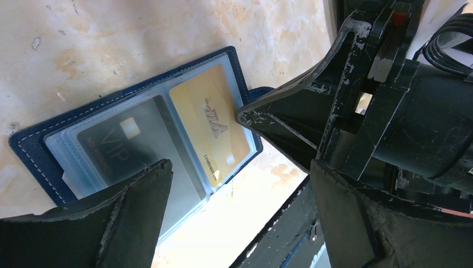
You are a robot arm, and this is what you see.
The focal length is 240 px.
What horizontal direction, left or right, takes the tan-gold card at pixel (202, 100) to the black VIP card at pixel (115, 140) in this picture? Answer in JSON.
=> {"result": "left"}
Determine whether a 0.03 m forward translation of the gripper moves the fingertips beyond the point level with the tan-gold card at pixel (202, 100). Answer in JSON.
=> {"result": false}
